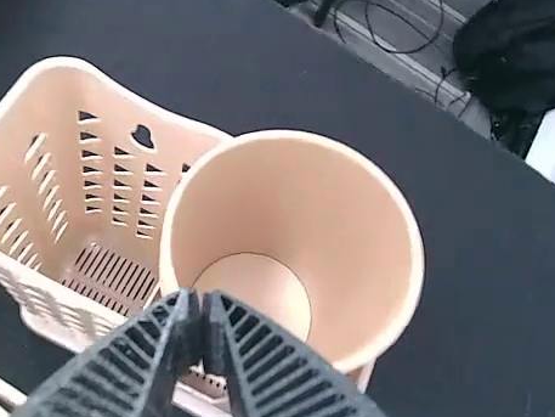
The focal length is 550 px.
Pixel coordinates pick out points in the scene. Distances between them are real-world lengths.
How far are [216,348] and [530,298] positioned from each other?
1.019 ft

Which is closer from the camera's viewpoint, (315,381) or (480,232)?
(315,381)

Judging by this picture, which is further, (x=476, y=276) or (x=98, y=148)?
(x=476, y=276)

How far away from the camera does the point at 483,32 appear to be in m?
0.860

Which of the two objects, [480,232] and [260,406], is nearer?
[260,406]

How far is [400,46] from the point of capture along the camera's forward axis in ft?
3.016

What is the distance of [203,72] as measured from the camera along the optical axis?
1.229 feet

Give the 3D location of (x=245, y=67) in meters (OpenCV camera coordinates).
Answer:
(-0.022, -0.097, 0.383)

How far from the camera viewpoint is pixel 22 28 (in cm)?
35.7

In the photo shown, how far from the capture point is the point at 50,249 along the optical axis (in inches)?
11.08

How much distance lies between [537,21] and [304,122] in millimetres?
561

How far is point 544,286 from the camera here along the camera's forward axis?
37.8cm

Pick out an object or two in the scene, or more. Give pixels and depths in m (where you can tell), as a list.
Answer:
- tan paper cup (296, 247)
- beige slotted basket (58, 204): 0.260 m

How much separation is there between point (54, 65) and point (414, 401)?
0.271 m

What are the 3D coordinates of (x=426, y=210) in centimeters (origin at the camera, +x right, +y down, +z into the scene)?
(9.9, 0.2, 37.7)

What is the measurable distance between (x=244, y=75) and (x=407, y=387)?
0.226m

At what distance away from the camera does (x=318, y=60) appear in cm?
39.8

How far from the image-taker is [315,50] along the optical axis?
1.312 feet
